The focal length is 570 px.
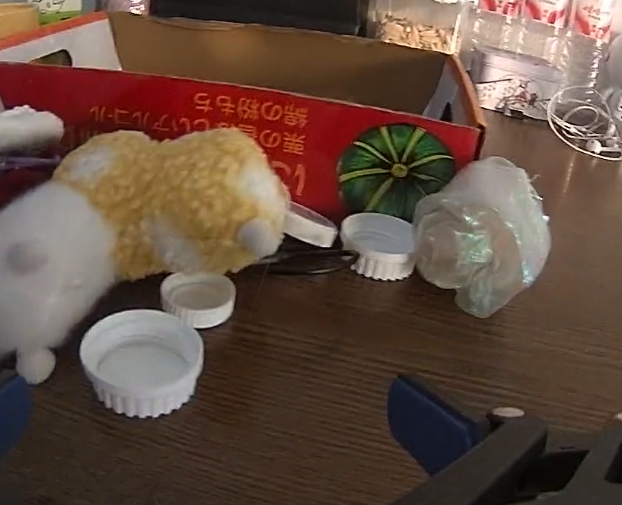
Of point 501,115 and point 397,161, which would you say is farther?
point 501,115

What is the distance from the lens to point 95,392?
178 mm

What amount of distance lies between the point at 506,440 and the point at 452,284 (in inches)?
6.65

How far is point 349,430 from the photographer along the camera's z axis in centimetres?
18.8

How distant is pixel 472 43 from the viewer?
633mm

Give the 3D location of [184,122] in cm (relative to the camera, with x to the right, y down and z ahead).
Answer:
(-6.5, -6.9, 28.8)

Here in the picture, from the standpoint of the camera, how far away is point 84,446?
0.532ft

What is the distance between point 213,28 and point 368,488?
1.406 ft

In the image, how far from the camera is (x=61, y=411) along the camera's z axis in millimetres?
171

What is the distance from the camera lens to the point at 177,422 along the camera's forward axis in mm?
178

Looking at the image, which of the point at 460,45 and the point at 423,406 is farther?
the point at 460,45

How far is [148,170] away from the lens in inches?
7.88

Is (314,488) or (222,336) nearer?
(314,488)

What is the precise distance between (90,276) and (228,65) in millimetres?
354

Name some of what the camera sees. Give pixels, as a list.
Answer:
- red cardboard box [210, 121]
- crumpled clear wrapper [480, 235]

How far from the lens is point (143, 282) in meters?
0.24

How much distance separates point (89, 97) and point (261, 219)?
15.7cm

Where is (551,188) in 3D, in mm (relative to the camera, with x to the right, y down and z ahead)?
(192, -49, 419)
